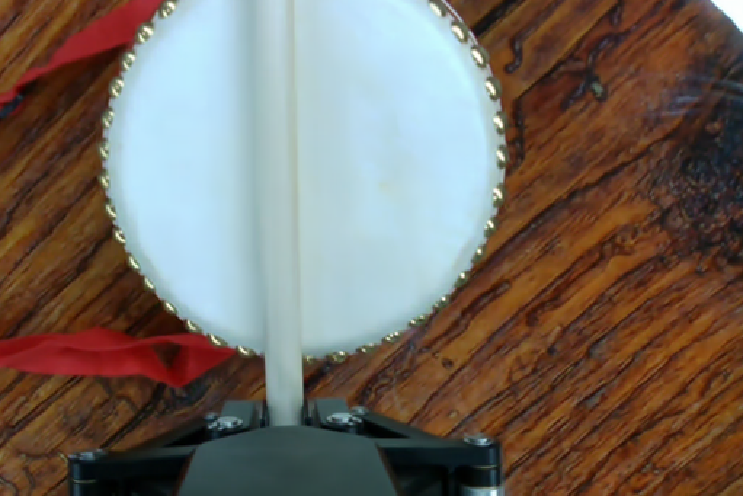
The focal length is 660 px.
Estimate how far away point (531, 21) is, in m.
0.352
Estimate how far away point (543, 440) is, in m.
0.403
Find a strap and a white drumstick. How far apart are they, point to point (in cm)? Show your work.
Strap: at (98, 351), depth ~ 38.1 cm
White drumstick: at (275, 124), depth ~ 22.0 cm
Gap in the image plane ~ 14.7 cm
Depth gap = 38.1 - 22.0 = 16.1 cm
Distance = sqrt(gap in the image plane**2 + depth gap**2) = sqrt(14.7**2 + 16.1**2) = 21.8 cm
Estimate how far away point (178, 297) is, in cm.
27.2
